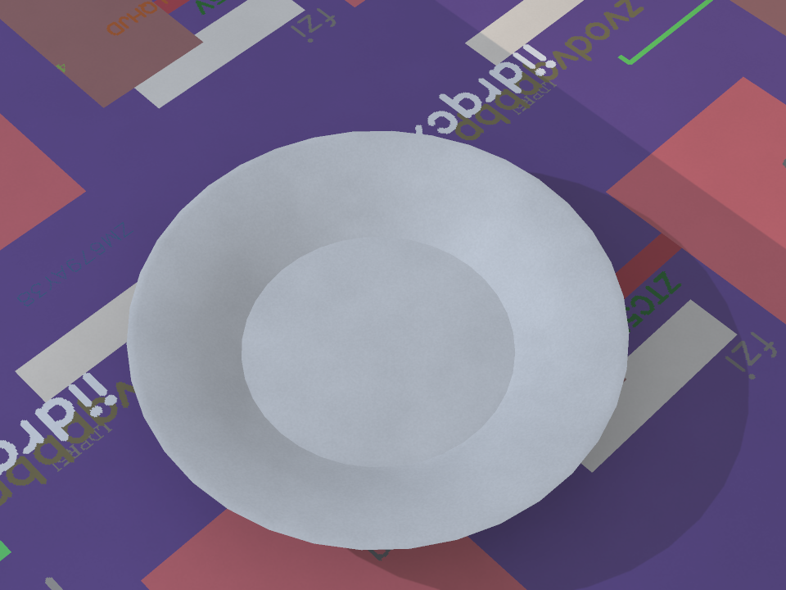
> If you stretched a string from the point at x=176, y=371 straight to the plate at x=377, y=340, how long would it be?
approximately 0.065 metres
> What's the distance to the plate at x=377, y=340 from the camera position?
approximately 0.470 metres
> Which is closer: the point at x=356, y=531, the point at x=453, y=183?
the point at x=356, y=531
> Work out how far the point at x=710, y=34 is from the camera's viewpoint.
approximately 0.555 metres
